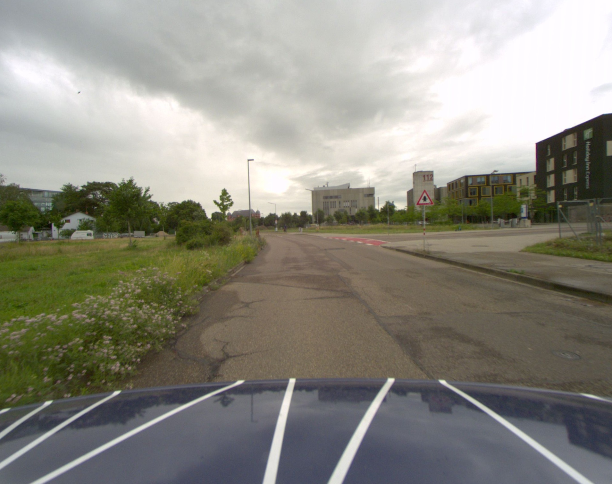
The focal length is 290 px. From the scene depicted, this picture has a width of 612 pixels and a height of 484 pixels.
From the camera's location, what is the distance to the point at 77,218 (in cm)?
7257

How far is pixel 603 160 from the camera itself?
45.7 m

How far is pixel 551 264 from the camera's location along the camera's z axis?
10332 millimetres

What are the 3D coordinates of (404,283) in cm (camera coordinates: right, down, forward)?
(282, 118, 867)

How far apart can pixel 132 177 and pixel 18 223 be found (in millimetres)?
25355

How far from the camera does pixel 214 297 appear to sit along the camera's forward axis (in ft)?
24.2

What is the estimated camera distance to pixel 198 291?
698cm

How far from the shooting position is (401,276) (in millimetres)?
9821

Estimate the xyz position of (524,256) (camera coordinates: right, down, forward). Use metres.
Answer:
(8.66, 0.56, 12.11)

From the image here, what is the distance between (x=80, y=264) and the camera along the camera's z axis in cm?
1286

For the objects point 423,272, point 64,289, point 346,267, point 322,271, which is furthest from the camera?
point 346,267

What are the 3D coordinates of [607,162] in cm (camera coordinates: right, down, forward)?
(4481, -1189, 4560)

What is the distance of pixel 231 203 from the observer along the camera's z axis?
29.3 metres

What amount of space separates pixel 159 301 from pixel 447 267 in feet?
30.9

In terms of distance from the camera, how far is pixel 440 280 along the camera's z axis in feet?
29.5

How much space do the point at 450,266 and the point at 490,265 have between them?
1.29 meters

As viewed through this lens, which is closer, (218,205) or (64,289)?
(64,289)

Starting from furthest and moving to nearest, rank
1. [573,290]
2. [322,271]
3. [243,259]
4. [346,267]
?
[243,259], [346,267], [322,271], [573,290]

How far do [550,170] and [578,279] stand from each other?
2578 inches

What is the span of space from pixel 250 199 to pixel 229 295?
70.0 ft

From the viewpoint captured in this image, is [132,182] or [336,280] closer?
[336,280]

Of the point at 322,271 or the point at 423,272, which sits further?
the point at 322,271

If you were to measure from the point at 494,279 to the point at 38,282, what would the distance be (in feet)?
45.7
